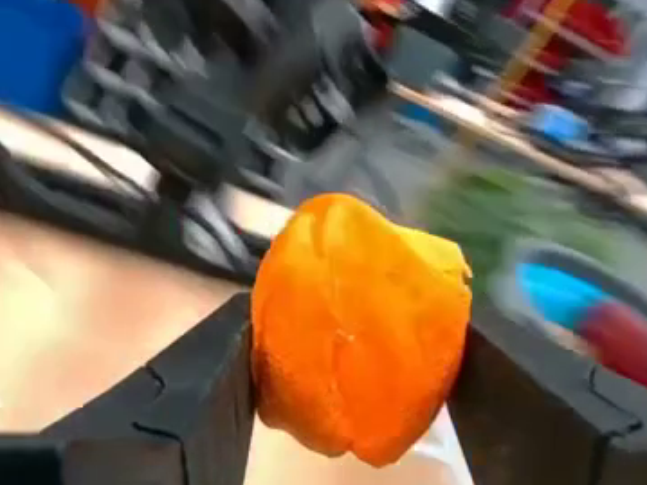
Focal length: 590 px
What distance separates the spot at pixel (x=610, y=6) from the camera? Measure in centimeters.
Somewhere near 415.6 centimeters.
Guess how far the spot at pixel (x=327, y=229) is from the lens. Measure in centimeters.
9.1 centimeters, roughly.
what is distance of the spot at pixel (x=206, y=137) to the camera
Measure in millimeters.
Depth: 473 millimeters.
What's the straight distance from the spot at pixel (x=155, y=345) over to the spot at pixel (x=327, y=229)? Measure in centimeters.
Best guess: 40.2 centimeters.
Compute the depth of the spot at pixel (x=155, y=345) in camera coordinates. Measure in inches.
About 18.1 inches from the camera.
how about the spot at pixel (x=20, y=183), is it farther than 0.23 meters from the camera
Yes
